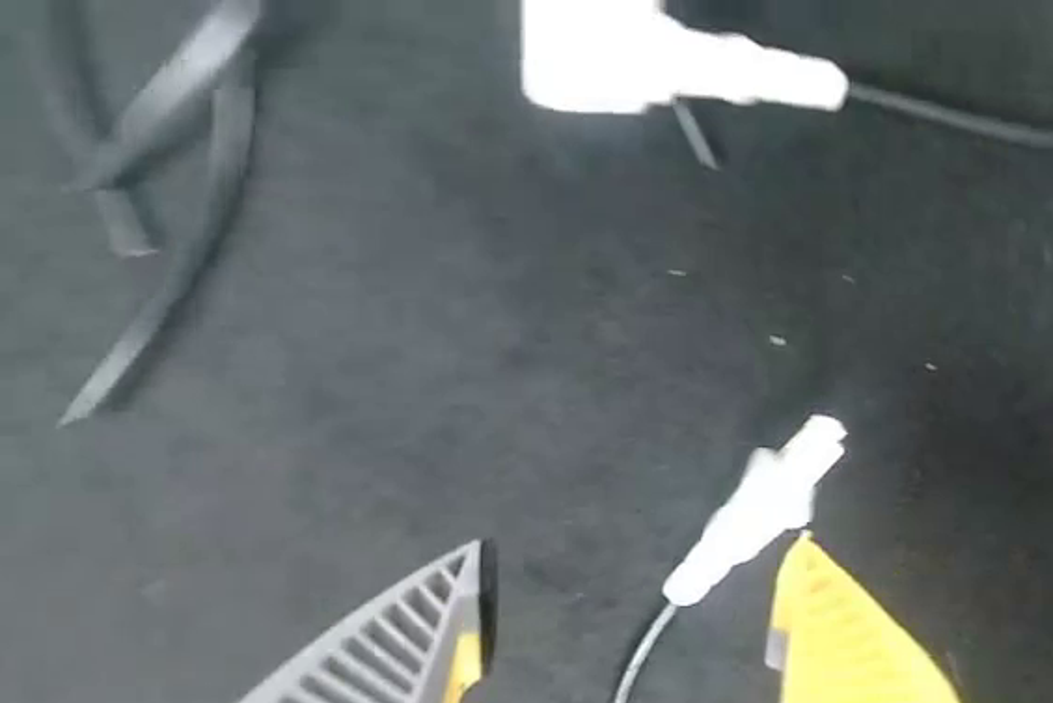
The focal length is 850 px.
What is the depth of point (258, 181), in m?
0.198
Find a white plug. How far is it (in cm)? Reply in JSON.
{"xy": [770, 502], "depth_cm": 19.5}
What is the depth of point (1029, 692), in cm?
19.7
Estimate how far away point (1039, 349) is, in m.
0.182
